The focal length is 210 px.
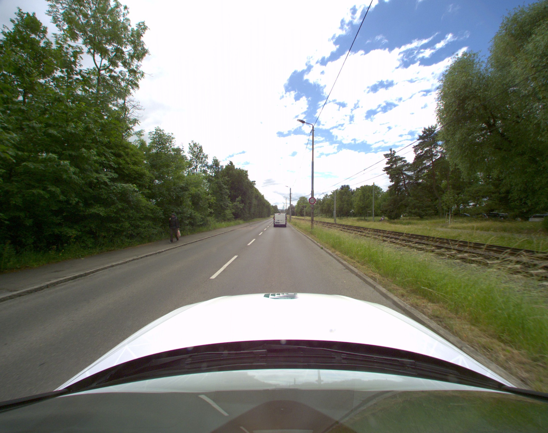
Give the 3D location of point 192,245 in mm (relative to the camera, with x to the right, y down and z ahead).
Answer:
(-4680, 1654, 11227)

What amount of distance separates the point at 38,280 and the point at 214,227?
1764cm

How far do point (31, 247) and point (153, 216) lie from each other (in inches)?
203

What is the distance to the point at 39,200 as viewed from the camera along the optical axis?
5826mm

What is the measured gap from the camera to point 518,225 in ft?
59.6

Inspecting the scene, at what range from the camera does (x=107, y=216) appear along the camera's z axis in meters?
8.43

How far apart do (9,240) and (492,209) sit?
130 feet

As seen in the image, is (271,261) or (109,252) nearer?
(271,261)

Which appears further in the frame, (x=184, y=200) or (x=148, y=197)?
(x=184, y=200)

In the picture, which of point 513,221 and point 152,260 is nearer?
point 152,260

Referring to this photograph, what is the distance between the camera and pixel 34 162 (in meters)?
6.44

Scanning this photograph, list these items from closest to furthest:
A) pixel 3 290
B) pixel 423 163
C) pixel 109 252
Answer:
1. pixel 3 290
2. pixel 109 252
3. pixel 423 163

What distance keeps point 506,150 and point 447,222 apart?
1215cm

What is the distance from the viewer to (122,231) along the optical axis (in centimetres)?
995

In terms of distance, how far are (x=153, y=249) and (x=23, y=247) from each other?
3.86 m

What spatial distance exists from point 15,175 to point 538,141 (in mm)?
29074

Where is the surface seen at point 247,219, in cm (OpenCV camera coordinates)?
(-731, 91, 4924)

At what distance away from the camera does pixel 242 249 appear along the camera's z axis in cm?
956

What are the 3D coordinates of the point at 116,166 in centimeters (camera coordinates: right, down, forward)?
(-708, -213, 899)

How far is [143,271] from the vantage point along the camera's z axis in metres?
5.86

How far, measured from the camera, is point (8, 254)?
5.58m

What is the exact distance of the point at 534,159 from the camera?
1570cm

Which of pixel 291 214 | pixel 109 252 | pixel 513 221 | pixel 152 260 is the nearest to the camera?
pixel 152 260
